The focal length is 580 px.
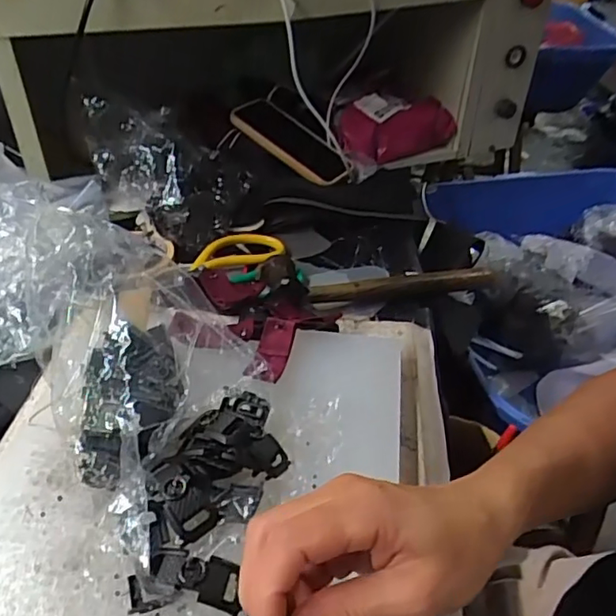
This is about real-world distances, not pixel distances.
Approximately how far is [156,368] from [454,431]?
28.7 cm

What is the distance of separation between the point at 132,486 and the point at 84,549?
5.1 centimetres

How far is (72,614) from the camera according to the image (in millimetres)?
305

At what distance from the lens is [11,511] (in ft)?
1.15

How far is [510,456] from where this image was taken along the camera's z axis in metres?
0.32

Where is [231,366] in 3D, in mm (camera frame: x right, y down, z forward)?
(-54, 42, 413)

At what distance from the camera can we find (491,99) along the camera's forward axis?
822 millimetres

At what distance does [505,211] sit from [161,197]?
0.60 meters

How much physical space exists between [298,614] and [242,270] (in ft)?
1.37

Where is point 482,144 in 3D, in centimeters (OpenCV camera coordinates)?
(26.0, -24.3, 86.5)

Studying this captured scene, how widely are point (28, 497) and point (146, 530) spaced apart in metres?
0.09

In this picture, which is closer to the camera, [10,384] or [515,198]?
[10,384]

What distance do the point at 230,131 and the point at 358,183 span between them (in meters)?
0.18

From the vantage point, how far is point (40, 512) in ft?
1.15

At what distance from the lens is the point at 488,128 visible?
85.6 cm

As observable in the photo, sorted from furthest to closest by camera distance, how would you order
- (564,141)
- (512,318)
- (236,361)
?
(564,141)
(512,318)
(236,361)

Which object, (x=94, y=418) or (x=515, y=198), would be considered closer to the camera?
(x=94, y=418)

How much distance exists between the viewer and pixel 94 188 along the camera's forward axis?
0.62m

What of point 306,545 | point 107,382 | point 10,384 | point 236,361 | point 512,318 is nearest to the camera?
point 306,545

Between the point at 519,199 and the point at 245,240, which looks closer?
the point at 245,240

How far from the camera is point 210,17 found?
59.2 centimetres

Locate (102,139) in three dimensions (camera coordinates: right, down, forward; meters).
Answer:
(-0.232, -0.190, 0.658)

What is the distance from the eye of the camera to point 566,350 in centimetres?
82.1
